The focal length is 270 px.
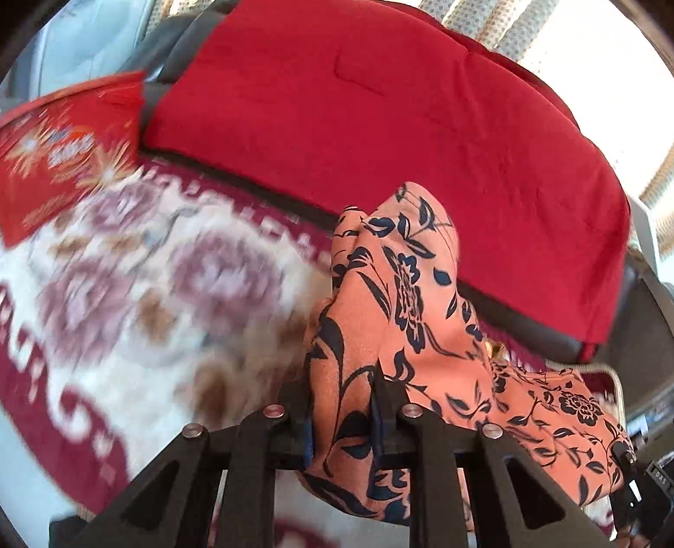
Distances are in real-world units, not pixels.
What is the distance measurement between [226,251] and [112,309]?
0.499 ft

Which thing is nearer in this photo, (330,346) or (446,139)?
(330,346)

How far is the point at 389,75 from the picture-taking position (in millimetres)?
386

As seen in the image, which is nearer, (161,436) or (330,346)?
(330,346)

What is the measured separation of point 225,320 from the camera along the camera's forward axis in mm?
249

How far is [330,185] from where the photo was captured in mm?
423

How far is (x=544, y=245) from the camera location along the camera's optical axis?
16.27 inches

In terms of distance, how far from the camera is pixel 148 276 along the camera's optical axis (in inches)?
8.92

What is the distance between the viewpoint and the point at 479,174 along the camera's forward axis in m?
0.407

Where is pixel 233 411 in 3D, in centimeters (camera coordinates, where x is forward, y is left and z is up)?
(19.8, 9.1, -11.8)

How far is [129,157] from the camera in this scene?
0.351 meters

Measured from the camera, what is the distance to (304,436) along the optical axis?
6.7 cm

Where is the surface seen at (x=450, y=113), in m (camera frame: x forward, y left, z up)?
(0.393, -0.207, 0.298)

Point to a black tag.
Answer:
(661, 480)

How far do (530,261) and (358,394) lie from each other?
50.4 cm

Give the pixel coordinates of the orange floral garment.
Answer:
[409, 323]

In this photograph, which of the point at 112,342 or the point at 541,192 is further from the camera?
the point at 541,192

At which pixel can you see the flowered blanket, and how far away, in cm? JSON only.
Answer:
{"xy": [136, 297], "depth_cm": 20.5}

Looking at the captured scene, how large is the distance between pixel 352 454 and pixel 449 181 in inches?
17.59

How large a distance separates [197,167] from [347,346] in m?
0.473
